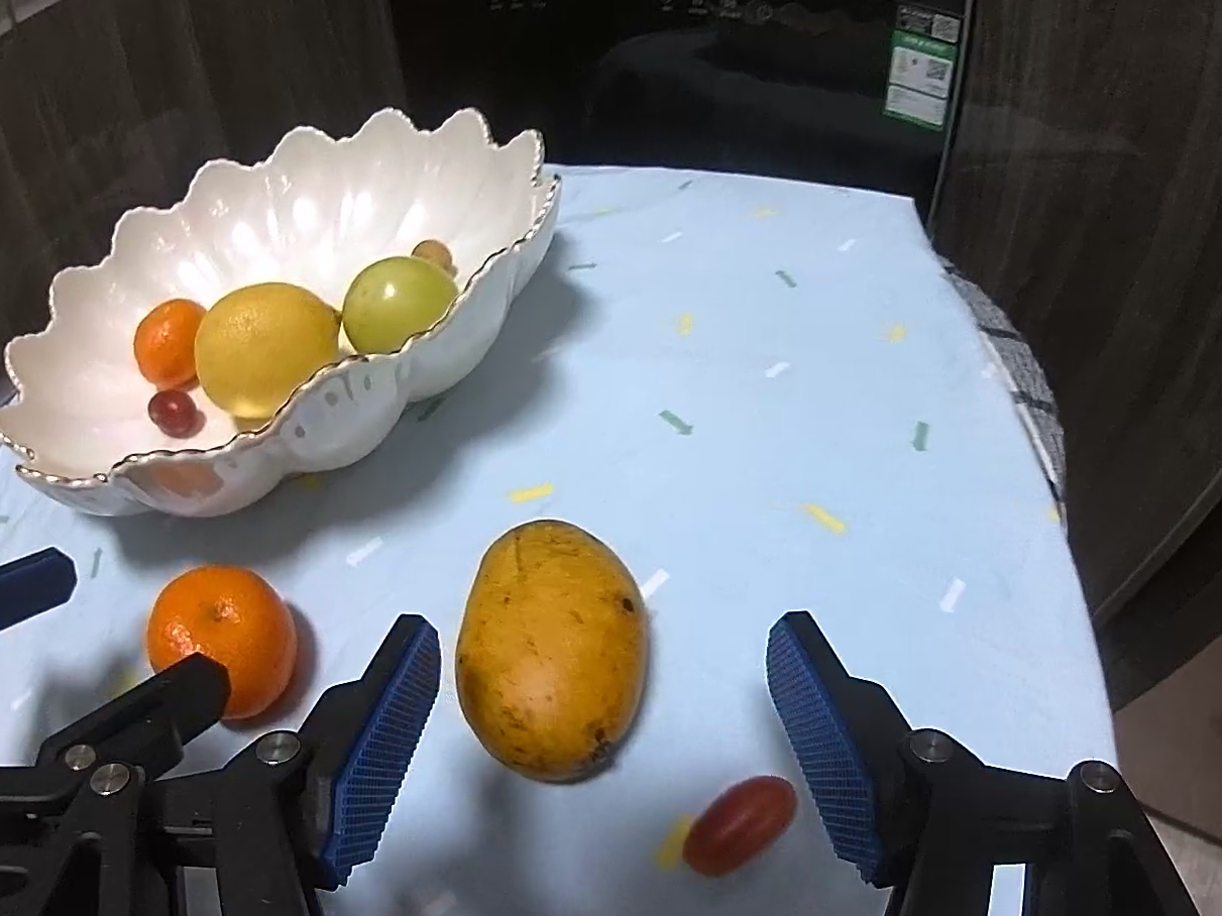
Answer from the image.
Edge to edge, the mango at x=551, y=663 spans 5 centimeters.
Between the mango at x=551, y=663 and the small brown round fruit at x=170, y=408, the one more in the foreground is the mango.
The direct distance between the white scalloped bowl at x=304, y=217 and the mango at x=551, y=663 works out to 31 centimeters.
